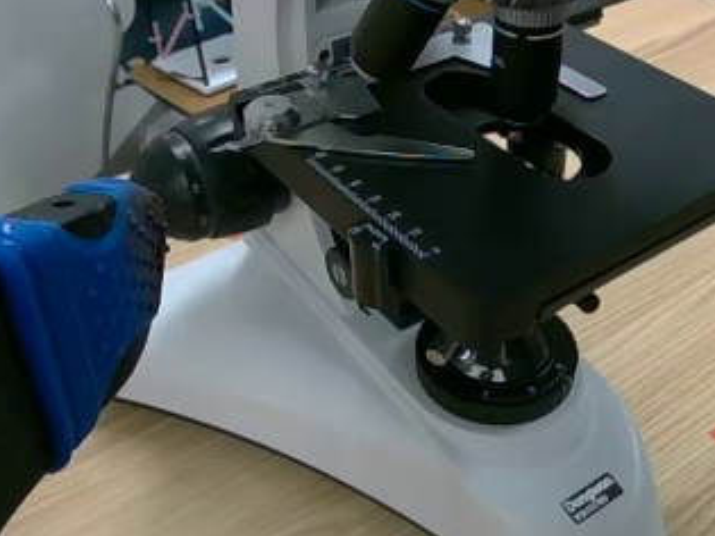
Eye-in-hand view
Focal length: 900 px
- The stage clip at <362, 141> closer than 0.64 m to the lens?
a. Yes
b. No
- a.
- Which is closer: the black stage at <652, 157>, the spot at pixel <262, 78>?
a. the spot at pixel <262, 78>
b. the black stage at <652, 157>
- b.
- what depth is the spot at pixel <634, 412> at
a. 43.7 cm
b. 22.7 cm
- a.
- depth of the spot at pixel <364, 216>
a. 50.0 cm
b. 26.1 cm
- b.
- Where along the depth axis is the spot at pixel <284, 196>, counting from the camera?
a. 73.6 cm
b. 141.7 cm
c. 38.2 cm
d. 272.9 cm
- c.
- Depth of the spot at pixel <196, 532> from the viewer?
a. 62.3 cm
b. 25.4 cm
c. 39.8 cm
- c.
